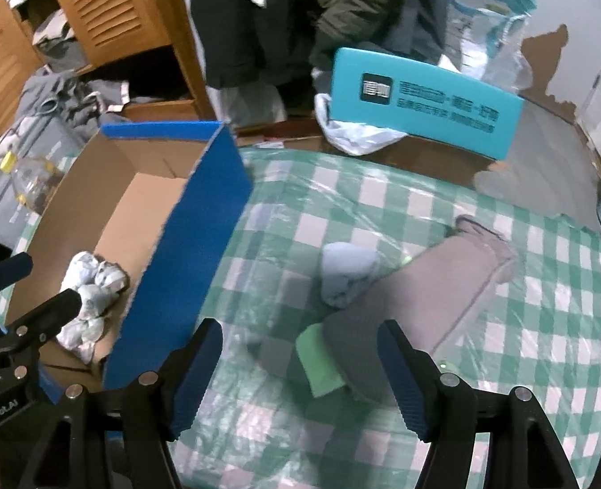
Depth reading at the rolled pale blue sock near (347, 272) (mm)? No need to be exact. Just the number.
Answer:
238
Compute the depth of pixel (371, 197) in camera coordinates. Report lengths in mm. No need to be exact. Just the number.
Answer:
317
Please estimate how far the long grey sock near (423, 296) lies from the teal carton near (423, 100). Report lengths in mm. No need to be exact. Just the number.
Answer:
345
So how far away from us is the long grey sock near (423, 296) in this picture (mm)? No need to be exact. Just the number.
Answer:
219
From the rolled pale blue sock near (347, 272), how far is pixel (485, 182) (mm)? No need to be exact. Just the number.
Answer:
832
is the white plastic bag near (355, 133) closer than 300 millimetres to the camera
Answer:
no
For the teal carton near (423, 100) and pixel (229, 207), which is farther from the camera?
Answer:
teal carton near (423, 100)
